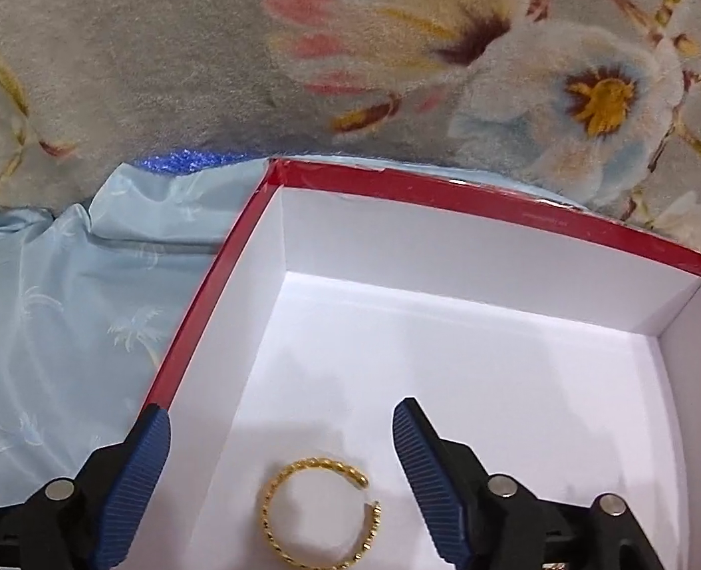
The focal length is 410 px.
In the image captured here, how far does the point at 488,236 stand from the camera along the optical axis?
23.3 centimetres

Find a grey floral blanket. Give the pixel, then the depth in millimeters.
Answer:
(279, 12), 220 millimeters

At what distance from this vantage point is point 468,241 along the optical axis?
23.8cm

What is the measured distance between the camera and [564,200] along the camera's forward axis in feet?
1.031

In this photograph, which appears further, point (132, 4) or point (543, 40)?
point (543, 40)

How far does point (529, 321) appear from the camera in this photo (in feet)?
0.922

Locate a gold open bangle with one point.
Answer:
[320,518]

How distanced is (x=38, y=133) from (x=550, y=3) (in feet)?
1.334

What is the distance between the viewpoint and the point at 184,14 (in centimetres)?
21.2

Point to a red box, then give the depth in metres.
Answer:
(205, 298), 0.158 metres

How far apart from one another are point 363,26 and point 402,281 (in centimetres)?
17.0

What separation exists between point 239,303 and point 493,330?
0.171 metres

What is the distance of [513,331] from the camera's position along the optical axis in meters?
0.270

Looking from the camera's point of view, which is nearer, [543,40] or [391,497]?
[391,497]

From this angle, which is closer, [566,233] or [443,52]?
[566,233]

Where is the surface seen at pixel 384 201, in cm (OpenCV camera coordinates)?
(2.0, -4.7, 22.9)

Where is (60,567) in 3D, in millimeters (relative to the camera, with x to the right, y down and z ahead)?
(-46, 48, 43)

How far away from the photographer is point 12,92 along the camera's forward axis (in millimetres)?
218

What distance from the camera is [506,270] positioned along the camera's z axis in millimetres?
248

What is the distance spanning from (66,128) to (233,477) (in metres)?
0.294
